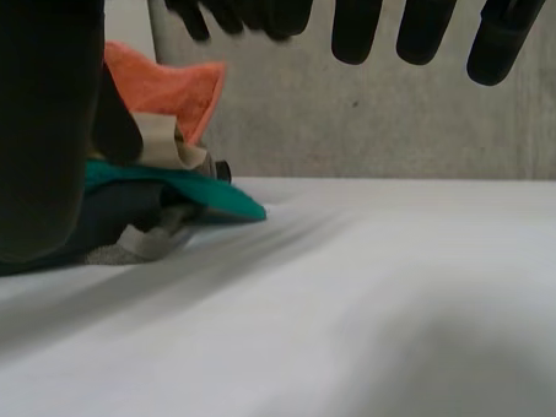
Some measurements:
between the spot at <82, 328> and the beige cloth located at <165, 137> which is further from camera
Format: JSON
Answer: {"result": "beige cloth located at <165, 137>"}
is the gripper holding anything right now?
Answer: No, nothing in its fingers
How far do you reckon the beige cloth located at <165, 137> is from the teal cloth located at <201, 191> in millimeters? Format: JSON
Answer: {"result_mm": 63}
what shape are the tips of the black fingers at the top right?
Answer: Rounded
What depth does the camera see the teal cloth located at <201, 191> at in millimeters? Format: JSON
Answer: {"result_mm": 417}
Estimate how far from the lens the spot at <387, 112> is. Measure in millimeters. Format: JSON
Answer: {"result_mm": 619}
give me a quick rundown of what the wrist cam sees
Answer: A pile of crumpled fabric in several colours sits on the left side of a white surface, with a plain grey wall behind it. Black gripper fingers show along the top and left edges. The rest of the surface is clear apart from soft shadows.
